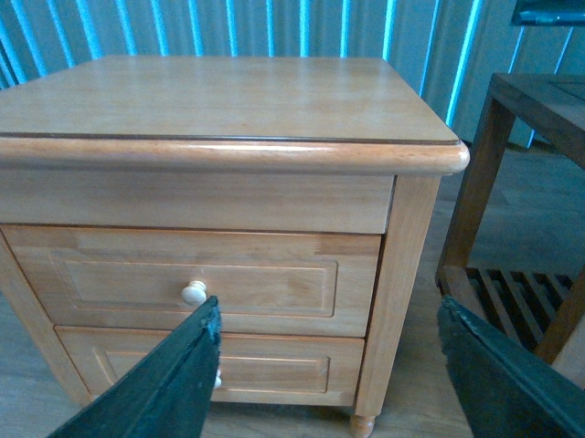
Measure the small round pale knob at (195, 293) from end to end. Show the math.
True size ≈ 2.5 cm
Edges: (181, 293), (206, 293)
Size in pixels = 206 - 181 = 25 px
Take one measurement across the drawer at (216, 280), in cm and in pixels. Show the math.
True size ≈ 37.0 cm
Edges: (26, 274), (372, 286)
Size in pixels = √((372 - 26)² + (286 - 274)²) = 346 px
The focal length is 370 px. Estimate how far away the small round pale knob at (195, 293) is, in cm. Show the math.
Depth = focal length · true size / size in pixels = 370 · 2.5 / 25 = 37.0 cm
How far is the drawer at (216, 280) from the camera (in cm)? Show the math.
Depth = focal length · true size / size in pixels = 370 · 37.0 / 346 = 39.6 cm
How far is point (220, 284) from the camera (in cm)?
38.5
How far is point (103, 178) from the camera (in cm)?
31.3
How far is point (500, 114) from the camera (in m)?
0.621
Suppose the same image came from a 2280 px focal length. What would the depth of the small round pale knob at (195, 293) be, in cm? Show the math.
Depth = focal length · true size / size in pixels = 2280 · 2.5 / 25 = 228.0 cm
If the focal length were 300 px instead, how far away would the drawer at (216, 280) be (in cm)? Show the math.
Depth = focal length · true size / size in pixels = 300 · 37.0 / 346 = 32.1 cm
